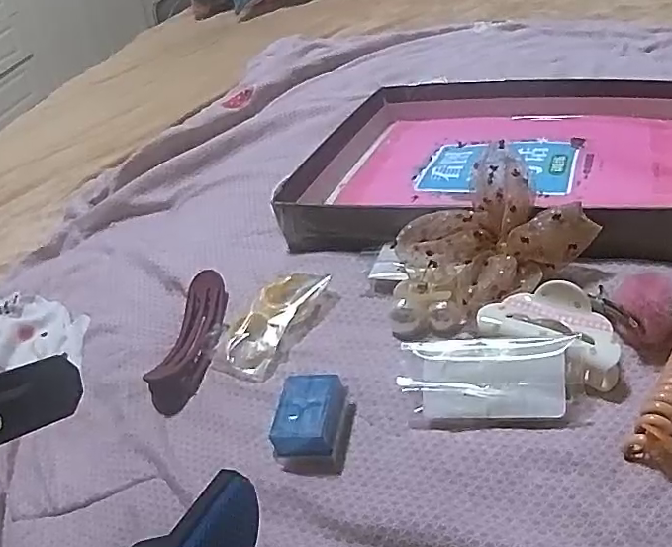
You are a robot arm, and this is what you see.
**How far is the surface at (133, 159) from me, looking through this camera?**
63.8 cm

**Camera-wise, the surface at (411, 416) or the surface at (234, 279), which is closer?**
The surface at (411, 416)

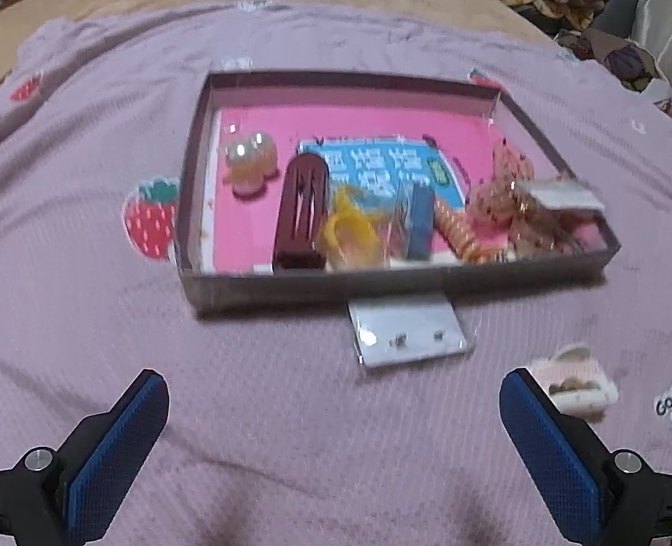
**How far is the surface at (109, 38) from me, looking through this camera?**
39.9 cm

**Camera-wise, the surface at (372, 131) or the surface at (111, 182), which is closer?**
The surface at (111, 182)

